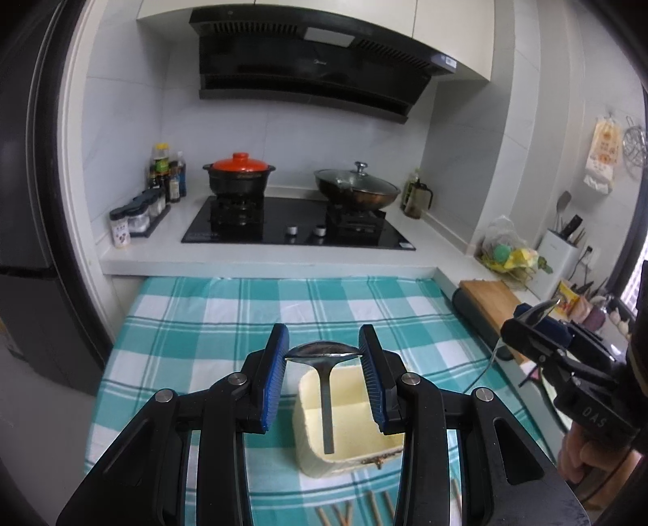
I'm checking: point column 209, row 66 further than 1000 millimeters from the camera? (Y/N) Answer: N.
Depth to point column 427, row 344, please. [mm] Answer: 522
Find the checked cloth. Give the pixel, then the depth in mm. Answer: column 195, row 323, 468 millimeters
